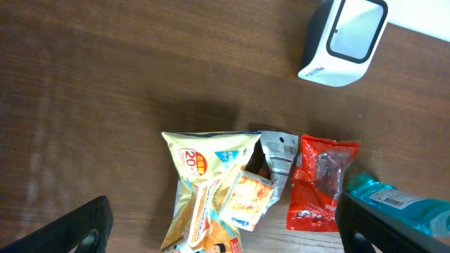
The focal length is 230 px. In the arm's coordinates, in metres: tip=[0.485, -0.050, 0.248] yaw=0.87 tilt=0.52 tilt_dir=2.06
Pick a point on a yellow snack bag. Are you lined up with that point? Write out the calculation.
Yellow snack bag: pixel (250, 192)
Going straight down, the gripper lands at: (192, 158)
Offset right in the image ~ 0.078 m
Offset up in the image ~ -0.048 m
Image right, in the arm's axes = (cos(yaw), sin(yaw)) = (cos(0.87), sin(0.87)) = (0.645, 0.764)
Image up, in the arm's axes = (-sin(yaw), cos(yaw)) = (-0.764, 0.645)
Move = offset right * image right + offset up * image up = 0.078 * (0.645, 0.764) + (-0.048) * (-0.764, 0.645) = (0.087, 0.029) m
Target = tip + move = (0.485, -0.050) + (0.087, 0.029) = (0.572, -0.021) m
Length of the move = sqrt(0.087**2 + 0.029**2) = 0.092 m
Lined up (within 0.02 m)? 0.092 >= 0.02, so no
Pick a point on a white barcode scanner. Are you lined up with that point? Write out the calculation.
White barcode scanner: pixel (347, 24)
Going straight down, the gripper lands at: (192, 158)
Offset right in the image ~ 0.210 m
Offset up in the image ~ 0.185 m
Image right, in the arm's axes = (cos(yaw), sin(yaw)) = (cos(0.87), sin(0.87)) = (0.645, 0.764)
Image up, in the arm's axes = (-sin(yaw), cos(yaw)) = (-0.764, 0.645)
Move = offset right * image right + offset up * image up = 0.210 * (0.645, 0.764) + 0.185 * (-0.764, 0.645) = (-0.006, 0.280) m
Target = tip + move = (0.485, -0.050) + (-0.006, 0.280) = (0.479, 0.230) m
Length of the move = sqrt((-0.006)**2 + 0.280**2) = 0.280 m
Lined up (within 0.02 m)? 0.280 >= 0.02, so no
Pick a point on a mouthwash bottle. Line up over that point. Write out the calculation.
Mouthwash bottle: pixel (424, 213)
Going straight down, the gripper lands at: (192, 158)
Offset right in the image ~ 0.290 m
Offset up in the image ~ -0.067 m
Image right, in the arm's axes = (cos(yaw), sin(yaw)) = (cos(0.87), sin(0.87)) = (0.645, 0.764)
Image up, in the arm's axes = (-sin(yaw), cos(yaw)) = (-0.764, 0.645)
Move = offset right * image right + offset up * image up = 0.290 * (0.645, 0.764) + (-0.067) * (-0.764, 0.645) = (0.238, 0.178) m
Target = tip + move = (0.485, -0.050) + (0.238, 0.178) = (0.723, 0.128) m
Length of the move = sqrt(0.238**2 + 0.178**2) = 0.297 m
Lined up before the move (within 0.02 m)? 0.297 >= 0.02, so no
